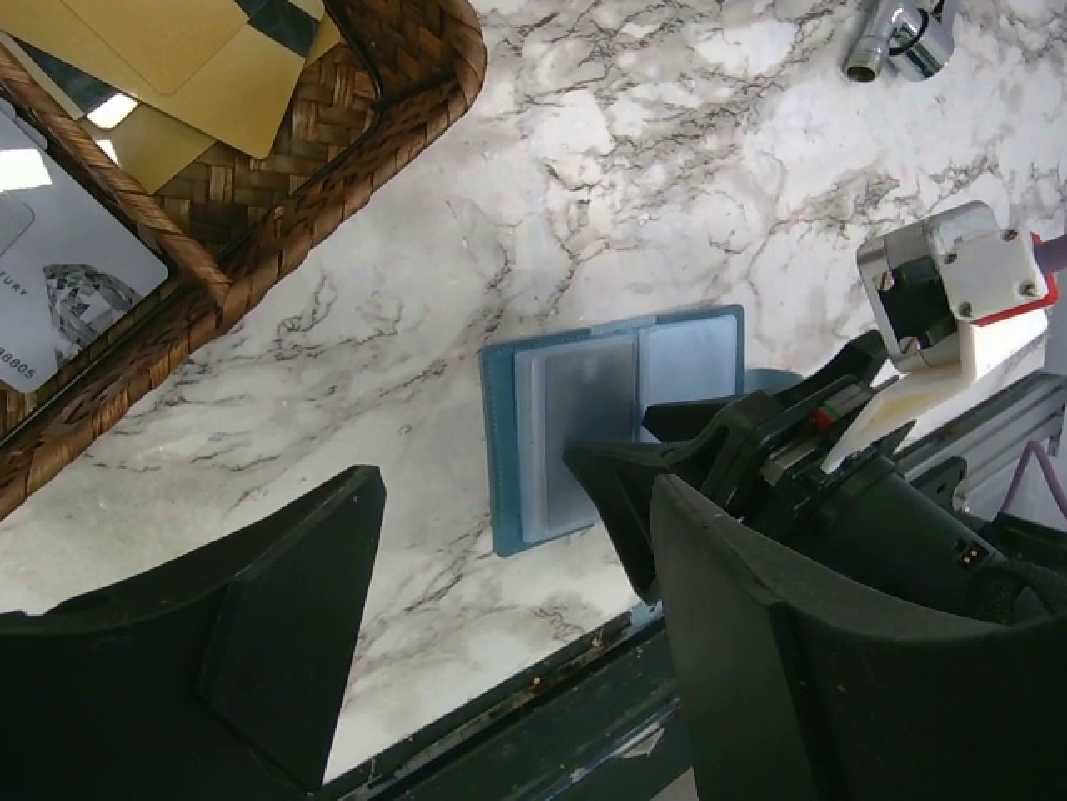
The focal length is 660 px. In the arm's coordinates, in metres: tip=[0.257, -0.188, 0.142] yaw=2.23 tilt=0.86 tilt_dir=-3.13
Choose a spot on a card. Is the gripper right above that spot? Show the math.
Card: at (75, 271)
Spot straight below the gripper: (332, 396)
Offset right in the image ≈ -0.076 m
Offset up in the image ≈ 0.049 m
Image right, in the arm's axes = (cos(yaw), sin(yaw)) = (cos(2.23), sin(2.23)) = (-0.612, 0.790)
Image up, in the arm's axes = (-sin(yaw), cos(yaw)) = (-0.790, -0.612)
Move = offset right × image right + offset up × image up = -0.076 × (-0.612, 0.790) + 0.049 × (-0.790, -0.612) = (0.008, -0.090) m
Target = tip + move = (0.257, -0.188) + (0.008, -0.090) = (0.265, -0.278) m
Distance to move = √(0.008² + (-0.090)²) = 0.090 m
Lined up (within 0.02 m)? 0.090 ≥ 0.02, so no
